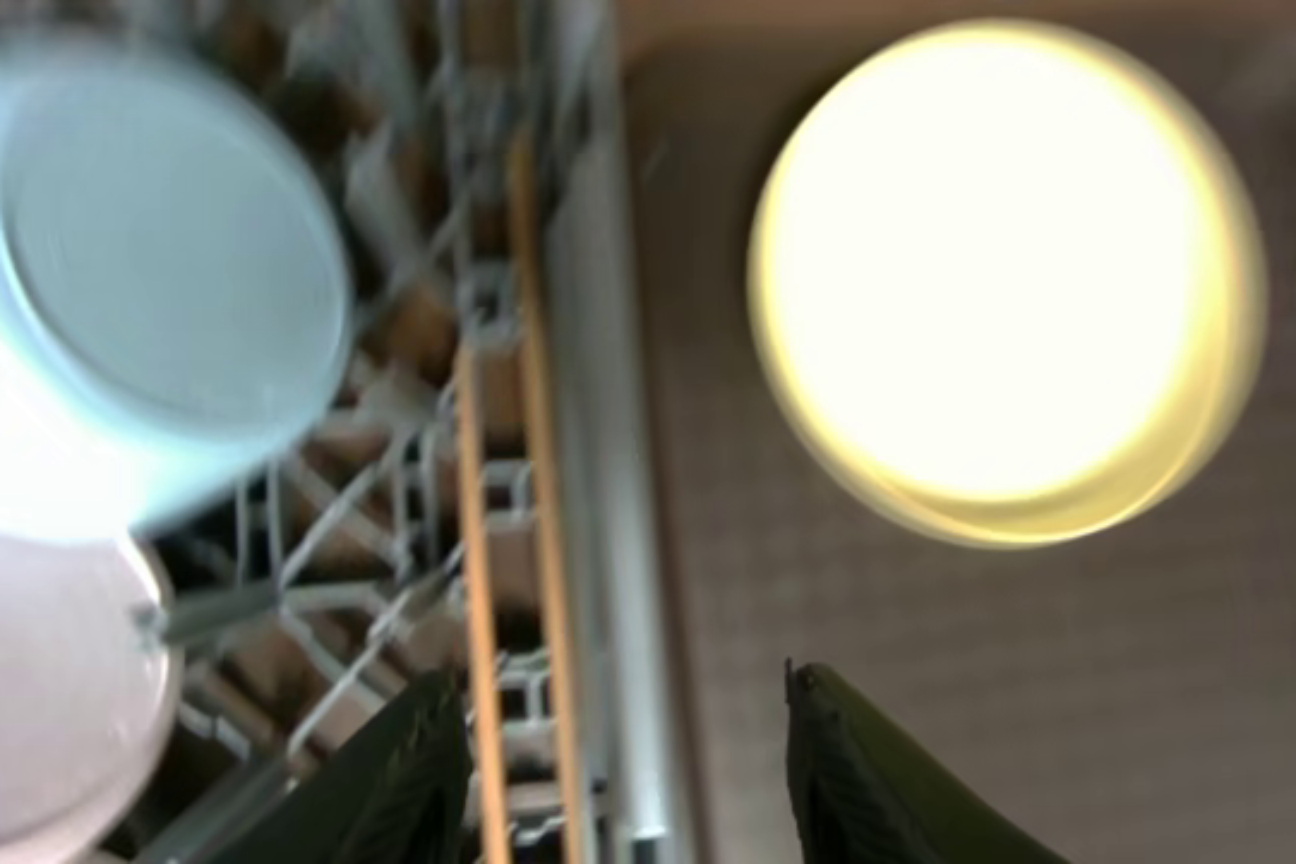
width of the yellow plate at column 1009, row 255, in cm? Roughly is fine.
Approximately 19 cm
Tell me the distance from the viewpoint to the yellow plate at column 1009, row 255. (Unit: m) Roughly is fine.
Approximately 0.29 m
